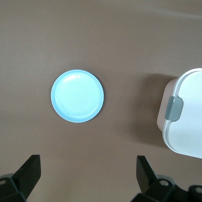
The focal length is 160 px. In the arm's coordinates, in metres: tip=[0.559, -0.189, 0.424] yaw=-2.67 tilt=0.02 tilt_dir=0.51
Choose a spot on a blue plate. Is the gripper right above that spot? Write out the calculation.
Blue plate: pixel (77, 96)
Where the gripper would land: (98, 110)
Error right in the image ≈ -0.073 m
Error up in the image ≈ 0.051 m
Image right, in the arm's axes = (cos(yaw), sin(yaw)) = (cos(-2.67), sin(-2.67)) = (-0.891, -0.454)
Image up, in the arm's axes = (-sin(yaw), cos(yaw)) = (0.454, -0.891)
Move = error right × image right + error up × image up = -0.073 × (-0.891, -0.454) + 0.051 × (0.454, -0.891) = (0.088, -0.012) m
Target = tip + move = (0.559, -0.189) + (0.088, -0.012) = (0.647, -0.201) m
Length of the move = √(0.088² + (-0.012)²) = 0.089 m
Lined up (within 0.02 m)? 0.089 ≥ 0.02, so no
